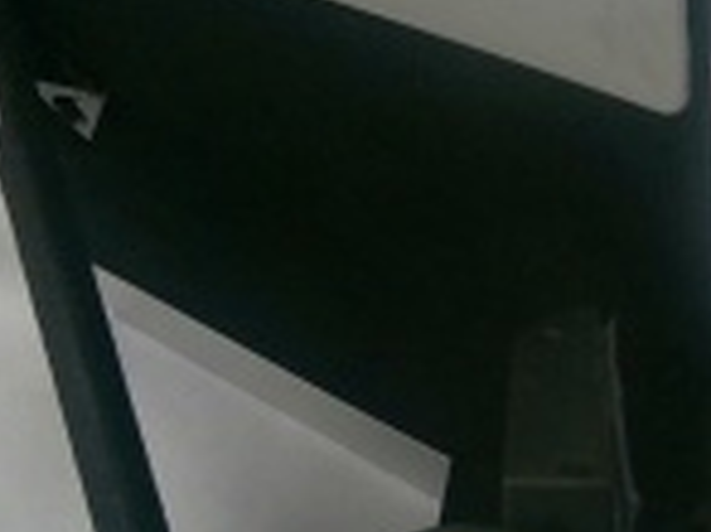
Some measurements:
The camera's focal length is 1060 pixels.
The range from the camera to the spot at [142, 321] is 24 centimeters.
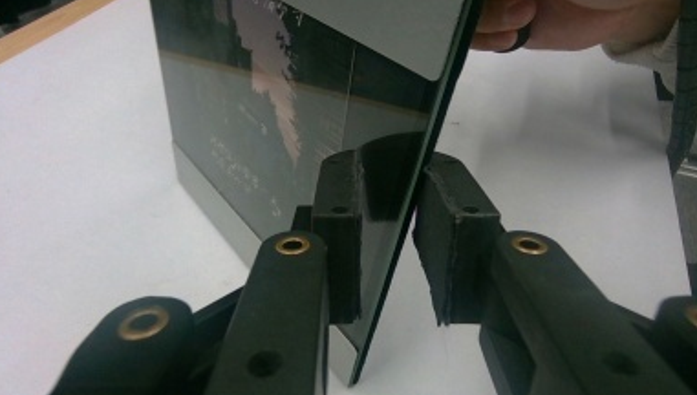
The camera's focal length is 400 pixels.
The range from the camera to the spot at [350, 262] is 8 centimeters.
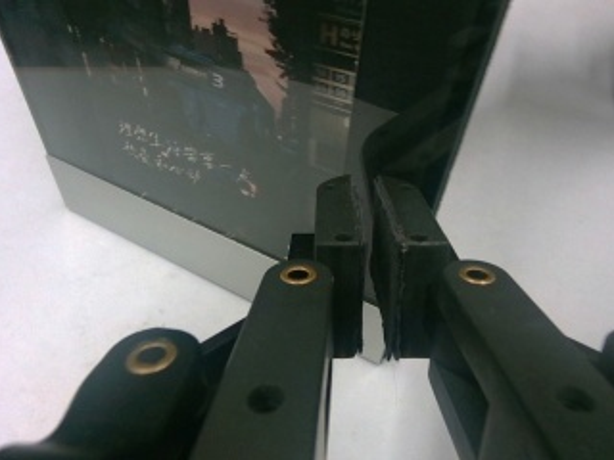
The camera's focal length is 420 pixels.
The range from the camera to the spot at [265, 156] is 11 centimeters.
